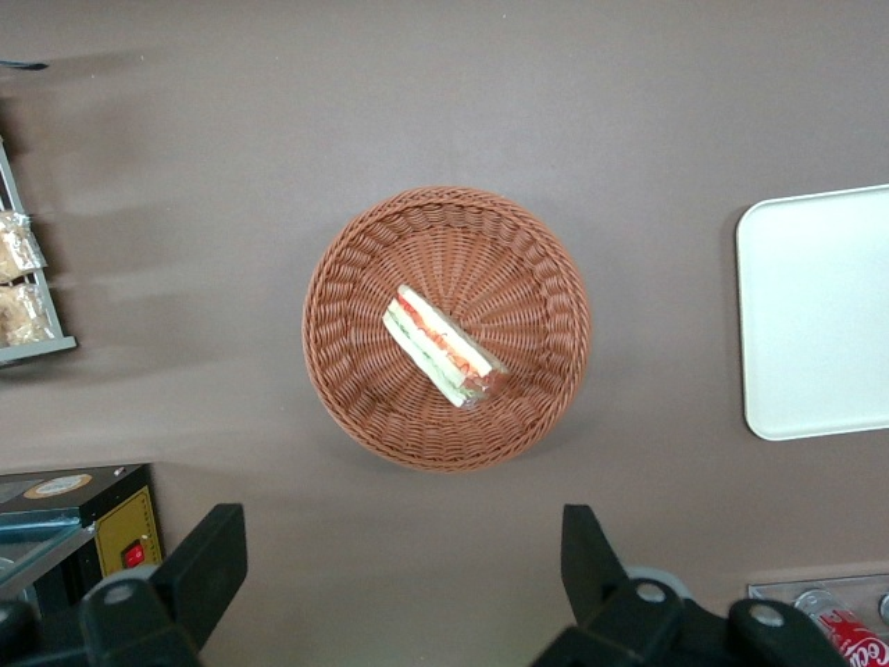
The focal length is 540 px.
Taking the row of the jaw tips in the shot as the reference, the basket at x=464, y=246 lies above it.
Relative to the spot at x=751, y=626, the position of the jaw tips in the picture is higher.
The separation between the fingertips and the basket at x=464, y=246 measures 44.4 cm.
